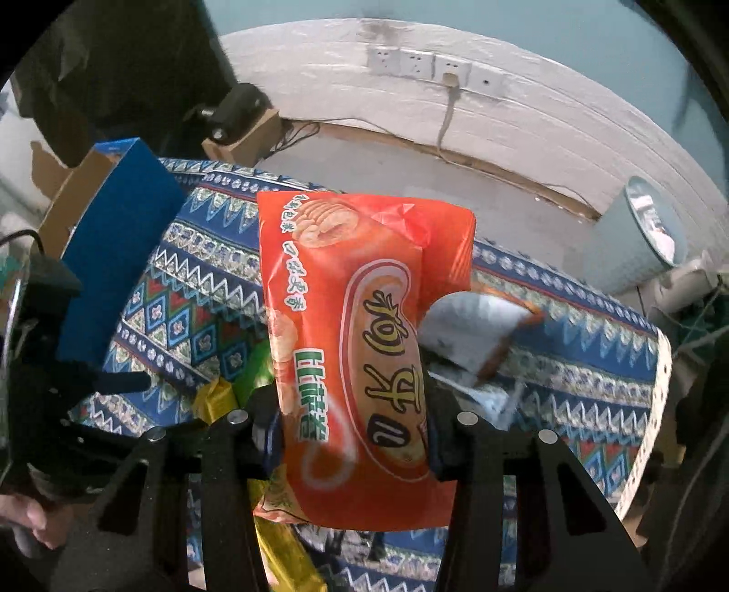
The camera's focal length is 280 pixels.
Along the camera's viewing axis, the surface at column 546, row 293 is 20.4 centimeters out.
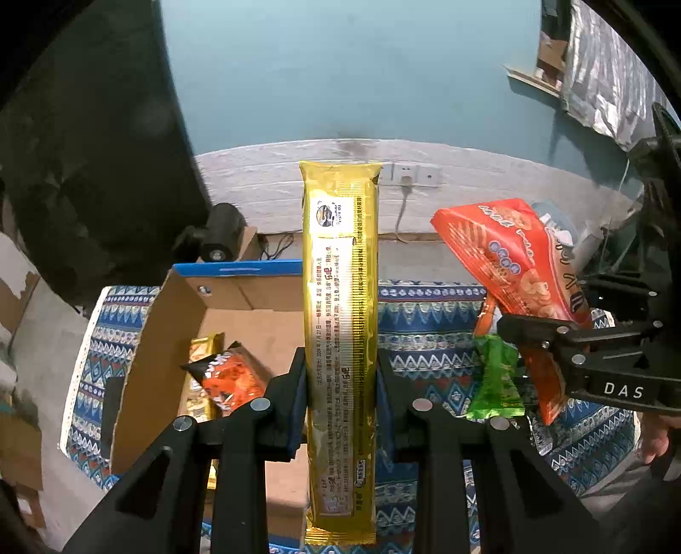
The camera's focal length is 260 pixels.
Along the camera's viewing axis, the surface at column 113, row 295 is 40.9 centimeters out.
